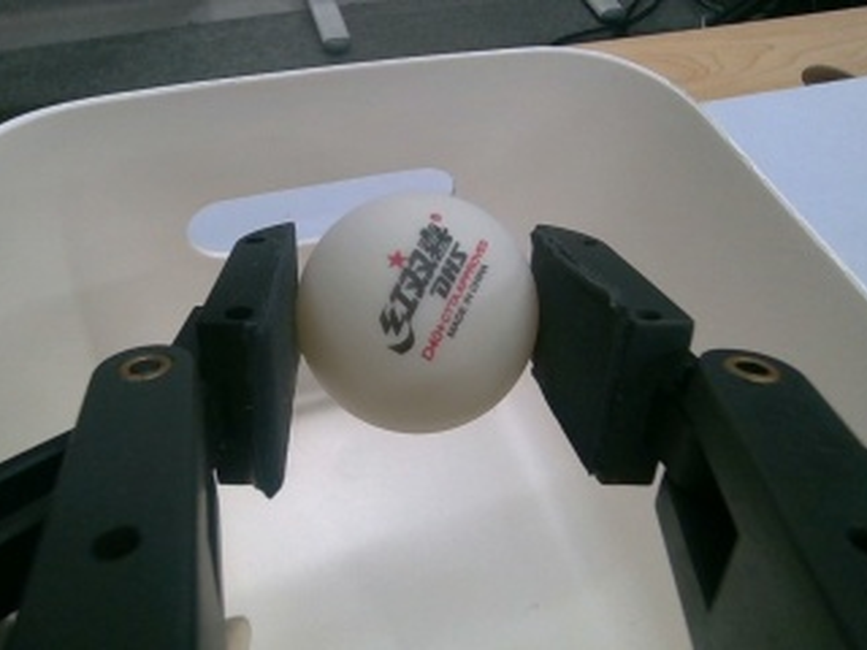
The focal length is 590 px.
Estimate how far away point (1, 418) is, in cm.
14.3
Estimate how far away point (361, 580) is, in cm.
21.5
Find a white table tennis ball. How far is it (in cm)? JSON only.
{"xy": [418, 288], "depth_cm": 10.1}
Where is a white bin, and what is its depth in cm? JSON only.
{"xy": [445, 540], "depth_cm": 22.5}
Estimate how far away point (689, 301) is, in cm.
16.0
